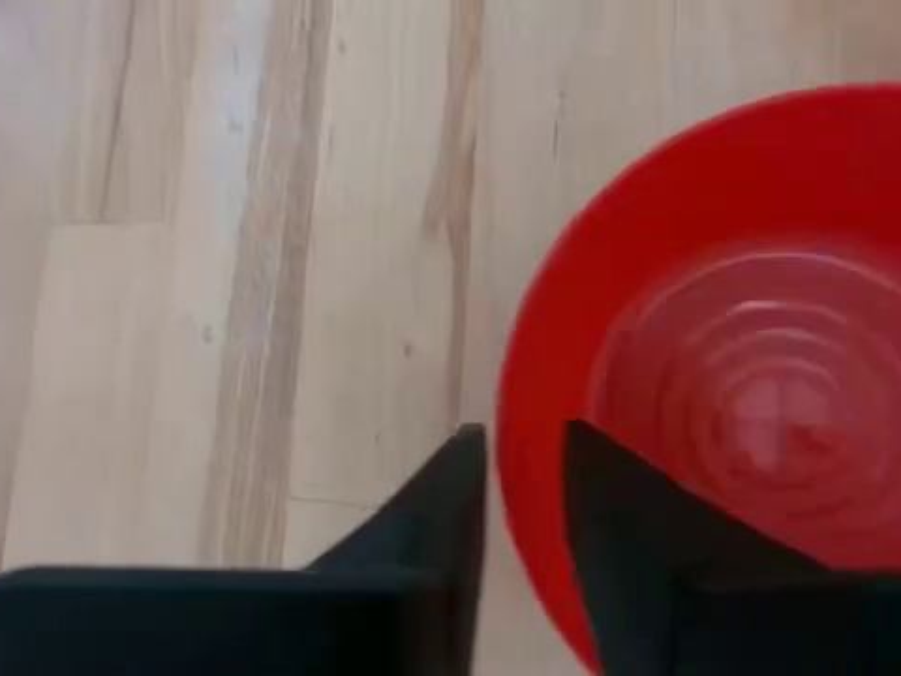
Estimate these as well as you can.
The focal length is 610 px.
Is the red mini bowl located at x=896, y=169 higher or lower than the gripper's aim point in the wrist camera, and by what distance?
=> 5 cm up
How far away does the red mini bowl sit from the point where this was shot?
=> 11 cm
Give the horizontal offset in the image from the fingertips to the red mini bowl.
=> 7 cm right
